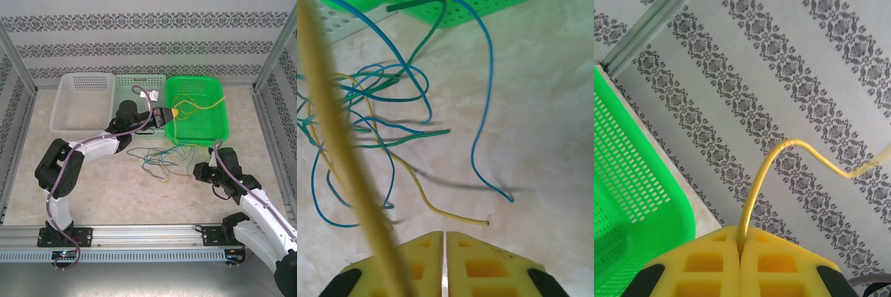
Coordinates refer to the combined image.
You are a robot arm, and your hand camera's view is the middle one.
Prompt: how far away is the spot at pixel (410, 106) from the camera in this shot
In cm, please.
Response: 23.1 centimeters

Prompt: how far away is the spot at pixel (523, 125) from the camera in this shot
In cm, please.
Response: 17.5 centimeters

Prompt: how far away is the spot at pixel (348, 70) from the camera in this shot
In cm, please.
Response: 28.7 centimeters

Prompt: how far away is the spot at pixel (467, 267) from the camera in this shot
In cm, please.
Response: 6.9 centimeters

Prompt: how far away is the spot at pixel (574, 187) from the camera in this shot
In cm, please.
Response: 15.4 centimeters

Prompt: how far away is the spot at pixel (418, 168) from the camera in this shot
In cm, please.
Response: 21.9 centimeters

